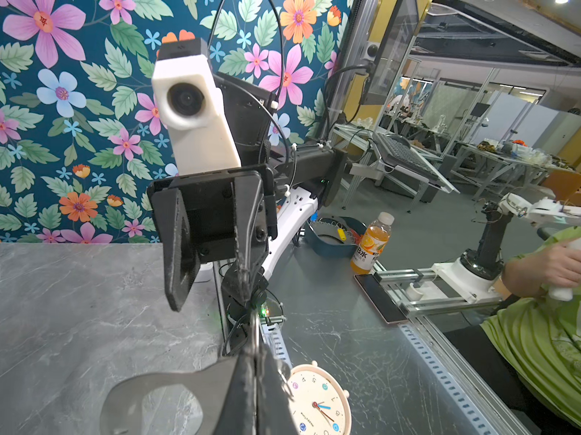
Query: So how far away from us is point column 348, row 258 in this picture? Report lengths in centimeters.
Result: The camera is 88.0 centimeters from point column 348, row 258.
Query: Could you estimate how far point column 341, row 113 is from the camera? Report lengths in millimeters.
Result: About 706 millimeters.
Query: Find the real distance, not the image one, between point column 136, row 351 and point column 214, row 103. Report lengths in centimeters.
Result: I'd say 47.7 centimeters.
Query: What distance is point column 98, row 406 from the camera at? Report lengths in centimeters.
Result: 34.2 centimeters from the camera.
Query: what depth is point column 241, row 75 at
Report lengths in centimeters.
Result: Close to 57.8 centimeters.
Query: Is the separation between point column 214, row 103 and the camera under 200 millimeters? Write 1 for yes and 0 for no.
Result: 1
